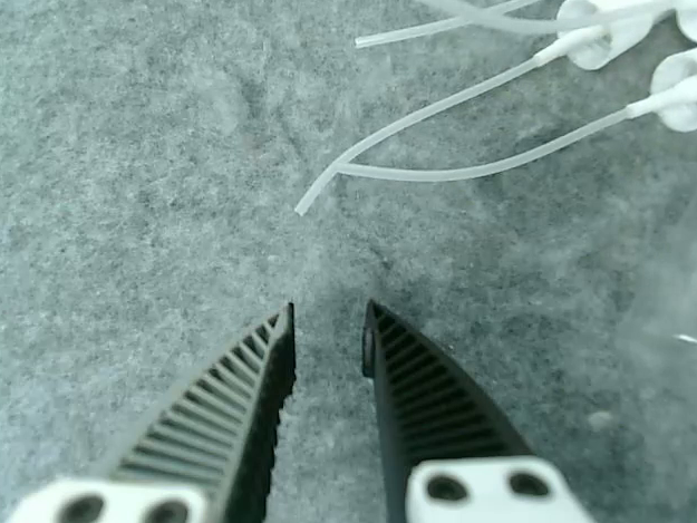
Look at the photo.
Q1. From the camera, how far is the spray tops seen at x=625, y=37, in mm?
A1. 146 millimetres

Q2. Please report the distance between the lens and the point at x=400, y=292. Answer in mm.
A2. 147 millimetres

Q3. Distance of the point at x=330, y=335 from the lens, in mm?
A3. 146 millimetres

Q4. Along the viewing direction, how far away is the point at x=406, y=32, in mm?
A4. 162 millimetres

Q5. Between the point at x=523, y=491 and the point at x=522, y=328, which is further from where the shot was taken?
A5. the point at x=522, y=328

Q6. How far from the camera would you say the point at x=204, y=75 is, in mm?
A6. 166 millimetres

